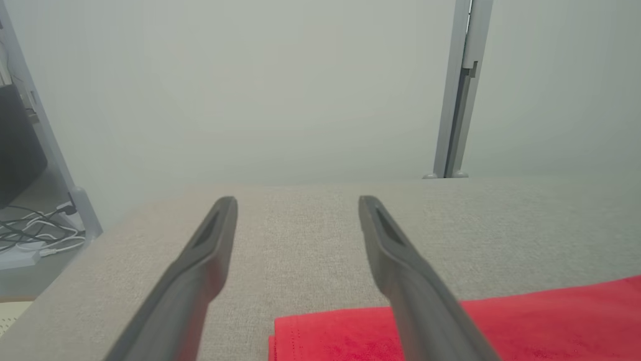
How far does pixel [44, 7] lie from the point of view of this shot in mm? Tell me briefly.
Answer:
559 millimetres or so.
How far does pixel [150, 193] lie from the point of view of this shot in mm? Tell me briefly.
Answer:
799 millimetres or so.
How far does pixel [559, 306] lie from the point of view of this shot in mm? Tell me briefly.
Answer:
240 millimetres or so.
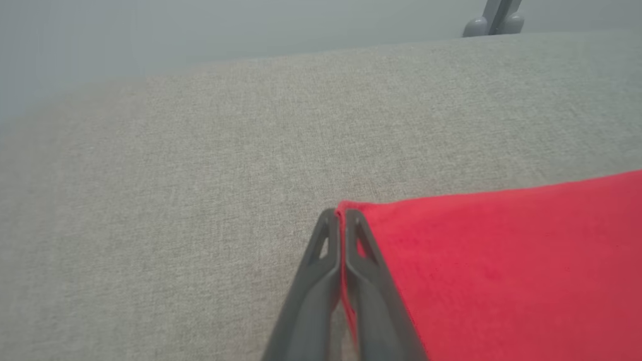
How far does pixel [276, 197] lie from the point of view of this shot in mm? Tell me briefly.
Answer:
170 millimetres or so.
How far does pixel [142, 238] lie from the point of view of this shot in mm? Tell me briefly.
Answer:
164 millimetres or so.
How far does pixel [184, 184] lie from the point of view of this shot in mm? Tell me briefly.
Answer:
182 millimetres or so.
